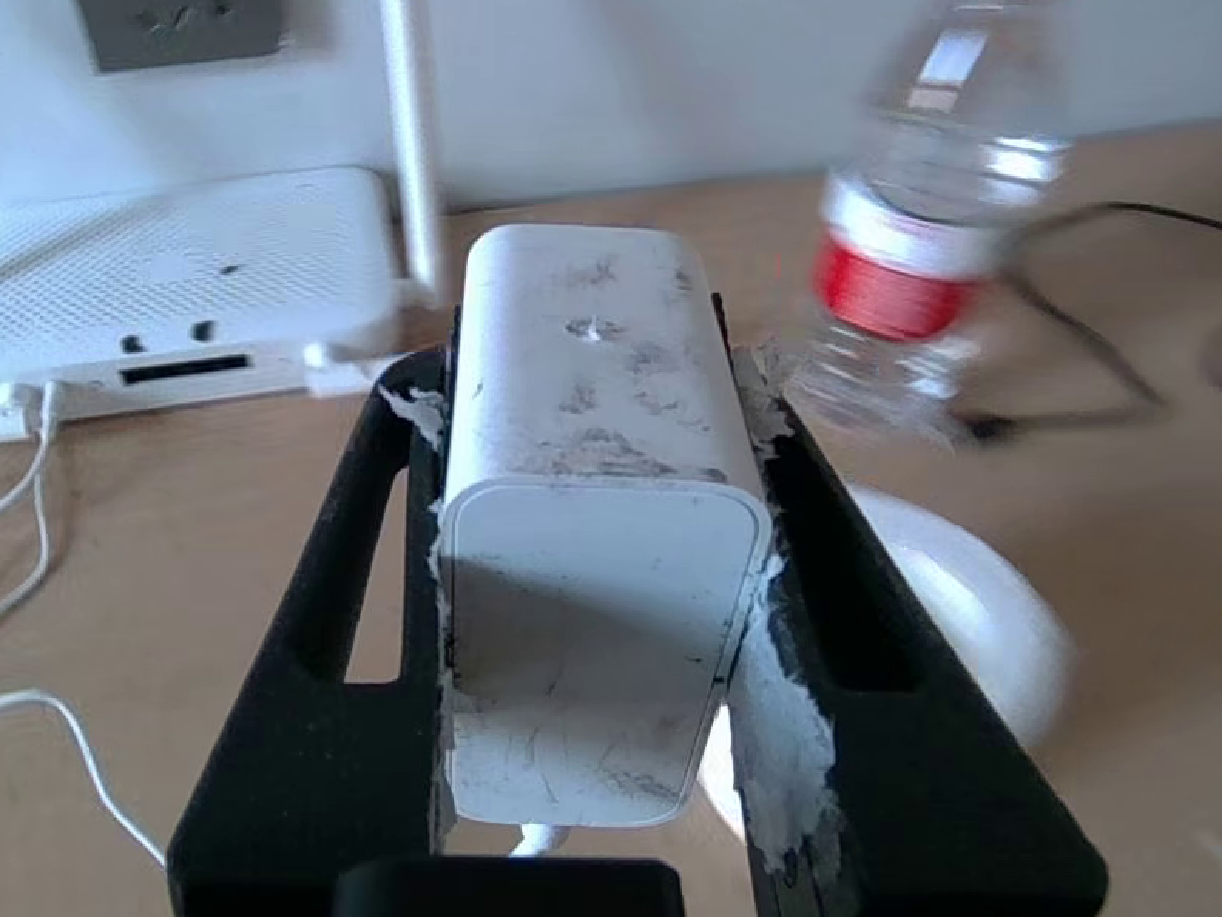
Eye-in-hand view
Q1. Let me know the length of the adapter. (in inches) No need to be exact.
A1. 3

Q2. How wide is the adapter from the gripper's point of view, in inches? No need to be exact.
A2. 1

